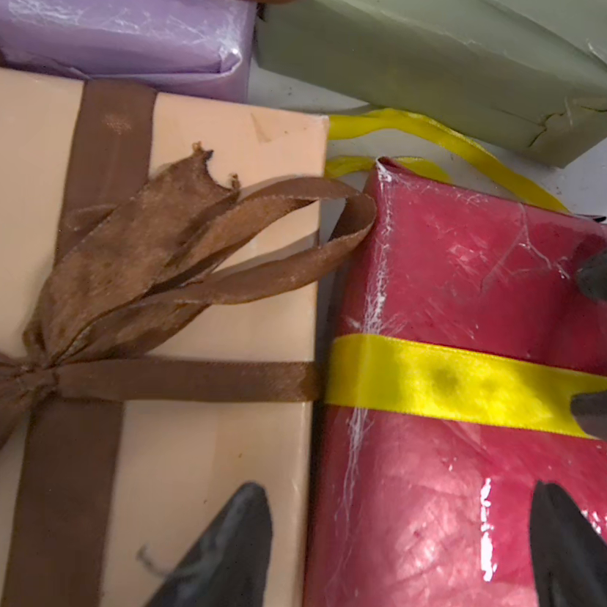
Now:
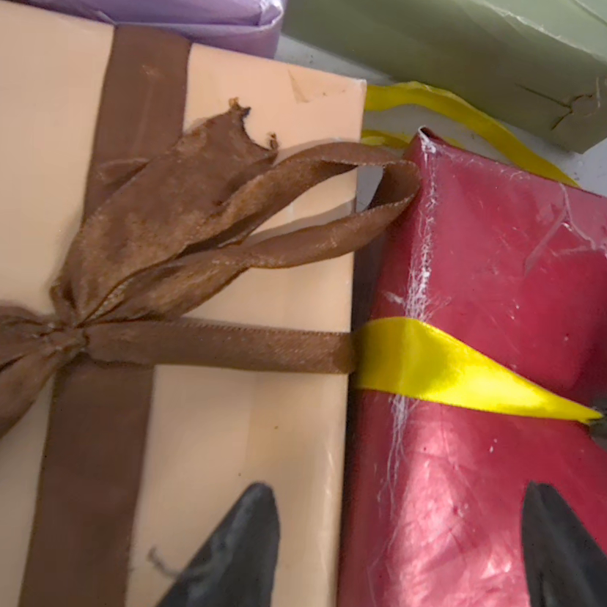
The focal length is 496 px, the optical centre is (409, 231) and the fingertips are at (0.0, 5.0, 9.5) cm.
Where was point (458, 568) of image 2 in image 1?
[417, 586]
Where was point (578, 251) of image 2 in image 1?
[535, 270]
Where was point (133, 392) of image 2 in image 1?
[103, 427]
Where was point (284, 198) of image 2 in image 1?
[246, 235]
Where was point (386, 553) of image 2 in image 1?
[342, 571]
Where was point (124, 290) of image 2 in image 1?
[93, 331]
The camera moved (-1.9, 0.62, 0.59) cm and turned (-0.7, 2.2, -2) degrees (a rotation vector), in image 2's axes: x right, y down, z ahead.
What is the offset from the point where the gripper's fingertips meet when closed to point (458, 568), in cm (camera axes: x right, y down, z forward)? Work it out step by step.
In image 1: (417, 586)
Lens distortion: small
Without the rotation = (417, 586) rotated by (0.7, -2.2, 2) degrees = (386, 577)
Parallax in x = 386 - 458 = -72 px
Pixels from centre = 386 - 409 = -23 px
Depth = (focal length * move right - pixels from centre * move ahead) / parallax = (496 * (-1.9) - (-23) * 0.59) / (-72) = (-942.4 - (-13.57)) / (-72) = -928.83 / (-72) = 12.9 cm
Right of the camera ~ 1.3 cm
Down from the camera ~ 8.2 cm
From the fingertips = (right, down, depth) - fingertips = (1.3, 8.2, 12.9) - (0.0, 5.0, 9.5) = (1.3, 3.2, 3.4) cm
Would closing now pinch that exact spot? no
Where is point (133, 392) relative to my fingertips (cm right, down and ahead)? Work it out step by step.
In image 1: (103, 427)
Lens distortion: small
Without the rotation = (103, 427) rotated by (0.7, -2.2, 2) degrees = (71, 414)
Parallax in x = 71 - 133 = -62 px
Pixels from centre = 71 - 409 = -338 px
Depth = (focal length * move right - pixels from centre * move ahead) / parallax = (496 * (-1.9) - (-338) * 0.59) / (-62) = (-942.4 - (-199.42)) / (-62) = -742.98 / (-62) = 12.0 cm
Right of the camera ~ -6.7 cm
Down from the camera ~ 3.7 cm
From the fingertips = (right, down, depth) - fingertips = (-6.7, 3.7, 12.0) - (0.0, 5.0, 9.5) = (-6.7, -1.3, 2.5) cm
Would closing now pinch that exact spot? no
